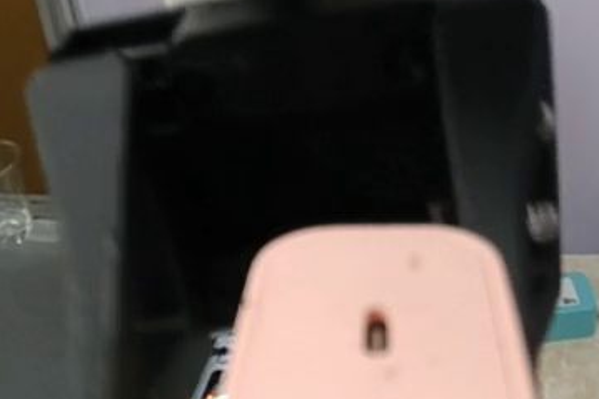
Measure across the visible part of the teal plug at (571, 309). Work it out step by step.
Physical size ≈ 5.5 cm
Opposite edges: (571, 274), (571, 339)
Size in pixels = 339 − 274 = 65 px
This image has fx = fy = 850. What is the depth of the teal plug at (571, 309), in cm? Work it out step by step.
Depth = focal length × physical size / size in pixels = 850 × 5.5 / 65 = 71.9 cm
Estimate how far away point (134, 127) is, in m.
0.15
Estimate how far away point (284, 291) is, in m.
0.09
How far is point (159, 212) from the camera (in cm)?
15.7
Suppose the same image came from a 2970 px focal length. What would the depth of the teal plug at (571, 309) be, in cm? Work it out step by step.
Depth = focal length × physical size / size in pixels = 2970 × 5.5 / 65 = 251.3 cm
